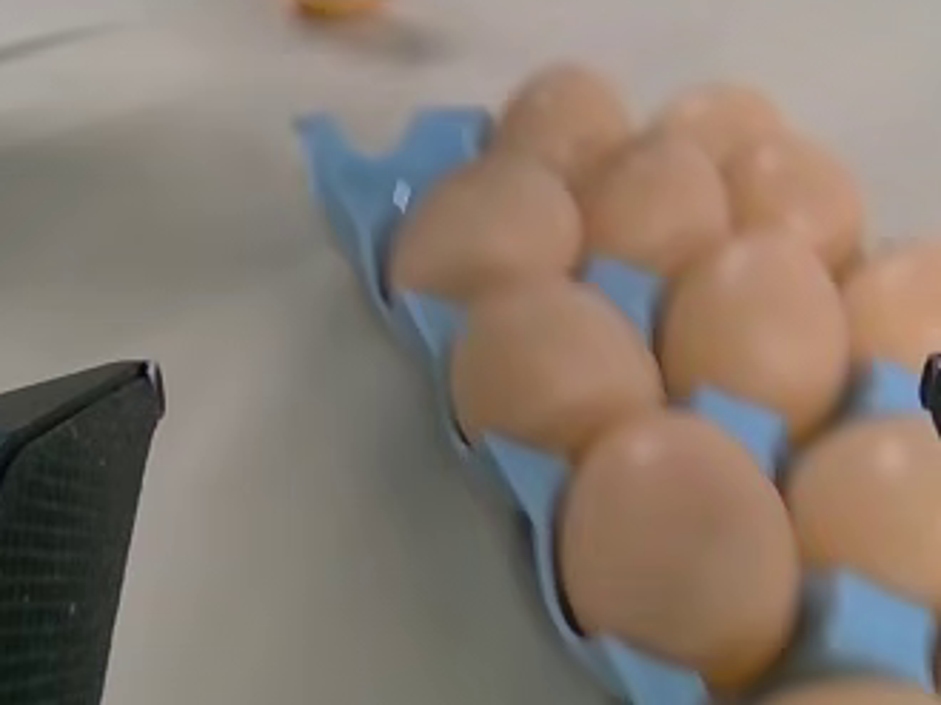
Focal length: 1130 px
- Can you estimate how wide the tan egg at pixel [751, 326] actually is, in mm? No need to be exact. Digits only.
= 41
